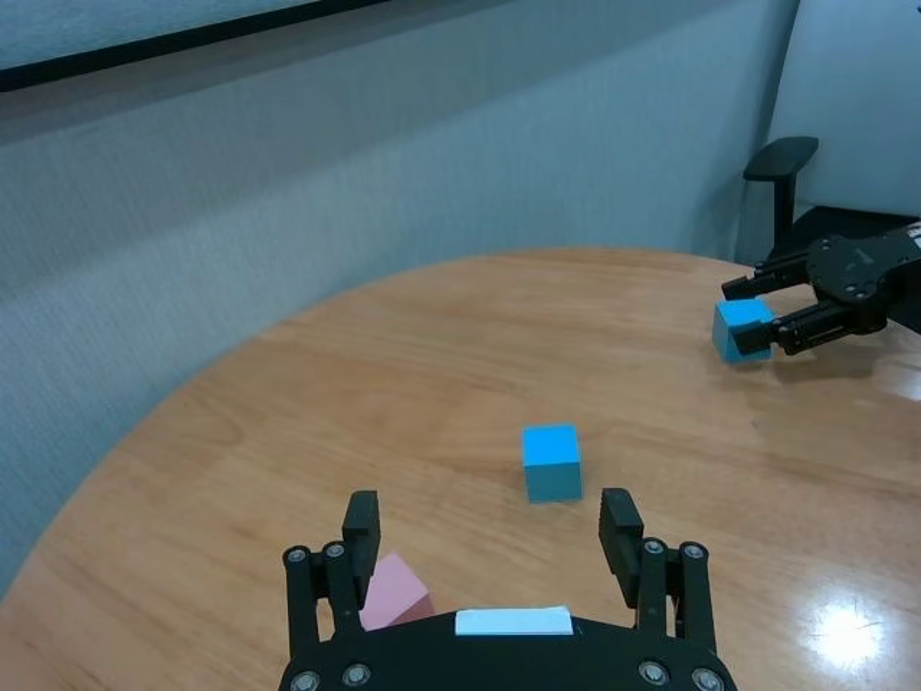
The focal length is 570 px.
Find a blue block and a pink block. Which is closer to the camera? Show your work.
Blue block: at (551, 445), depth ≈ 30.9 cm
Pink block: at (397, 598), depth ≈ 24.8 cm
Depths: 24.8 < 30.9
Answer: pink block
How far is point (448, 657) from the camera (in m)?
0.098
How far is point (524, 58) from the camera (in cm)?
67.5
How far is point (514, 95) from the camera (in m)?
0.683
